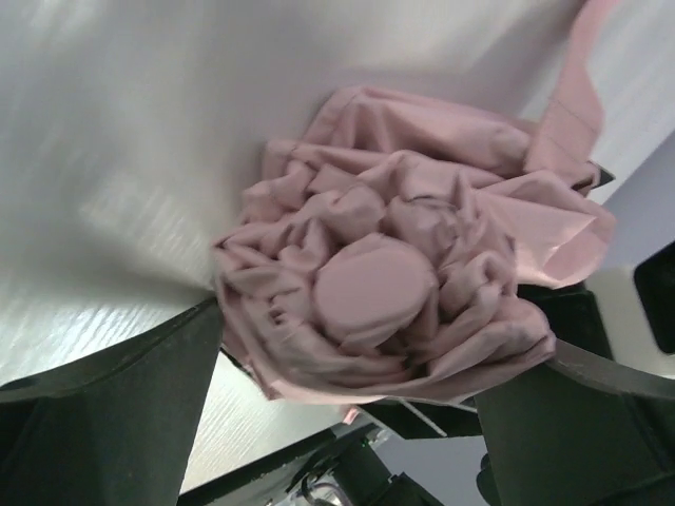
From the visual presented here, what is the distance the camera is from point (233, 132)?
110mm

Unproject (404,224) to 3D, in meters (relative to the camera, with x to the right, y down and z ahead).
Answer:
(0.016, -0.005, 0.097)

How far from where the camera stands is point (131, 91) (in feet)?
0.29

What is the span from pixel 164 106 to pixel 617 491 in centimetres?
11.4

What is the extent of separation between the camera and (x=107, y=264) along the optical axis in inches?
4.43

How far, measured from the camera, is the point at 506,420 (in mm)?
100

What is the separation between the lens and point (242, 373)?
0.696ft

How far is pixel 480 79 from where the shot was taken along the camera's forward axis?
0.554ft

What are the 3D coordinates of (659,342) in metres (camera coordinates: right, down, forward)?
(0.139, 0.041, 0.176)

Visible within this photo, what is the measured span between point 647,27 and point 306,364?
30.3 centimetres

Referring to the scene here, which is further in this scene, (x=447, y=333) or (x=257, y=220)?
(x=257, y=220)

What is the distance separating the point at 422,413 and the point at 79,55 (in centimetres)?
18.9

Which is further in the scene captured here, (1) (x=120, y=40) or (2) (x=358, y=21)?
(2) (x=358, y=21)

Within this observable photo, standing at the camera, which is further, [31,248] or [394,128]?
[394,128]

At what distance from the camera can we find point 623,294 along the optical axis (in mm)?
185

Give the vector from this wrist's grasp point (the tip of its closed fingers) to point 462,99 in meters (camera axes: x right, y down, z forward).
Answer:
(0.053, -0.078, 0.022)

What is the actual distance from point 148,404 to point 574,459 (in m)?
0.09

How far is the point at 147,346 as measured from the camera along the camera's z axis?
0.10 meters

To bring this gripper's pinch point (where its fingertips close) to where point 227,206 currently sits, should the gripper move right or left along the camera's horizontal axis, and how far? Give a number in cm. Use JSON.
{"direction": "left", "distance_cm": 3.2}

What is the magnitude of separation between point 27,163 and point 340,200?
0.07m

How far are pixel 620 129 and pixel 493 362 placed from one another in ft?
1.29

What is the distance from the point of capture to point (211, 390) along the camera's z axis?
0.20 metres

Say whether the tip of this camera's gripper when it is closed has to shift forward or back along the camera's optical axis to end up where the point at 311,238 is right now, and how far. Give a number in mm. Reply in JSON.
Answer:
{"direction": "back", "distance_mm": 48}

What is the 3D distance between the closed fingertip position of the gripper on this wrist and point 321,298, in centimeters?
5.8

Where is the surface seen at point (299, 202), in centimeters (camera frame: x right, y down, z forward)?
(-1.1, -1.2, 11.6)
